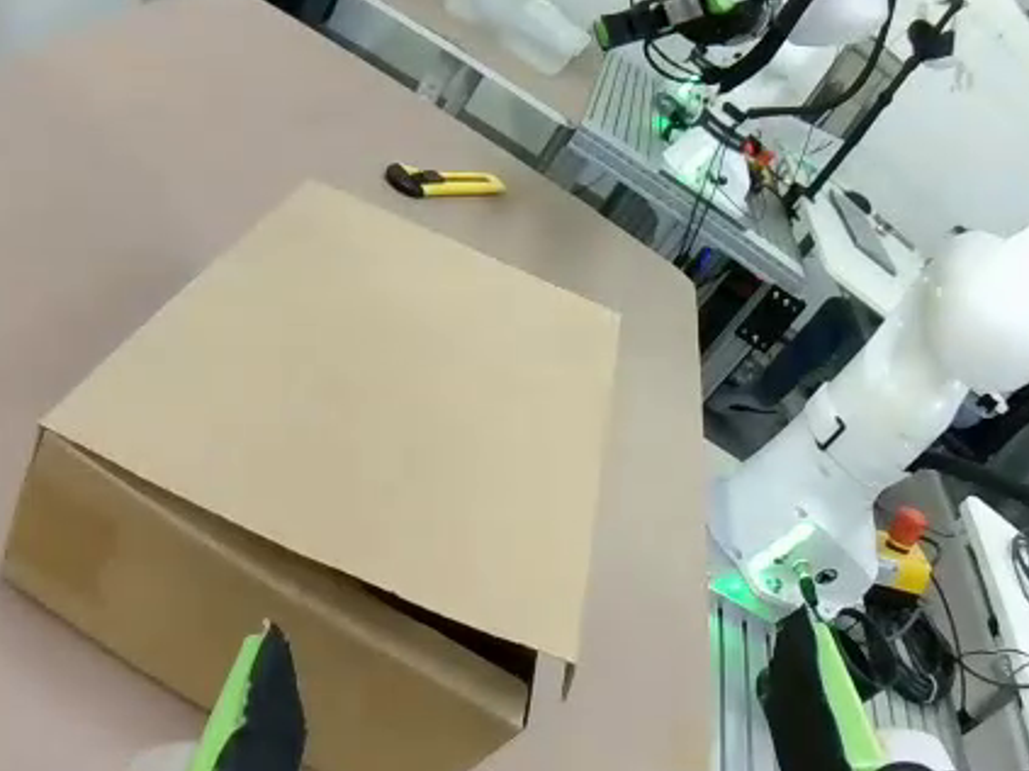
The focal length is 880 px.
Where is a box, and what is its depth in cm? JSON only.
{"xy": [344, 448], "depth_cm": 32.2}
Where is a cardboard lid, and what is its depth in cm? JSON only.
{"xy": [366, 390], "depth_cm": 35.4}
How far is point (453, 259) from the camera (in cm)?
48.0
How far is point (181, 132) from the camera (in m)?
0.664
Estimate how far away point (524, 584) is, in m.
0.298
